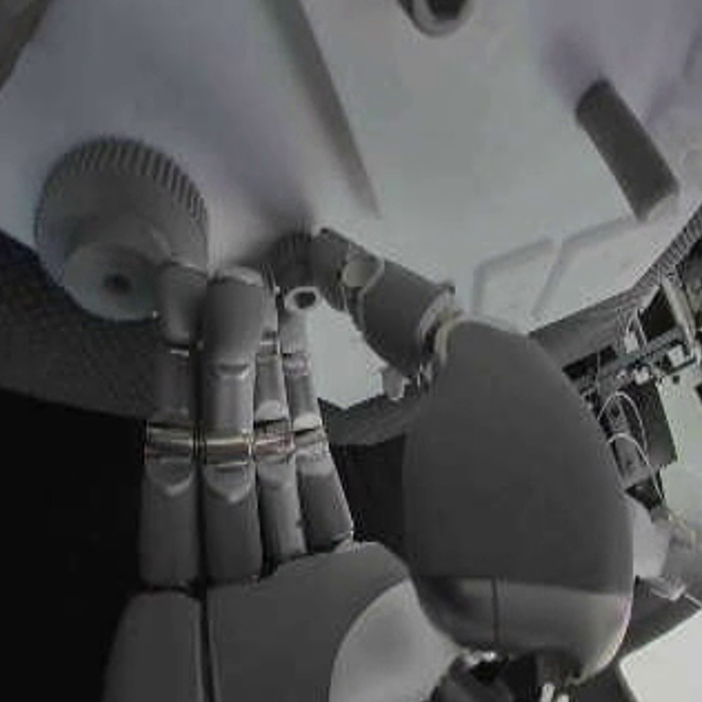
round knurled knob pixel - [109, 218]
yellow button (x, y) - no yellow button visible
depth reading for point [505, 252] - 6.3 inches
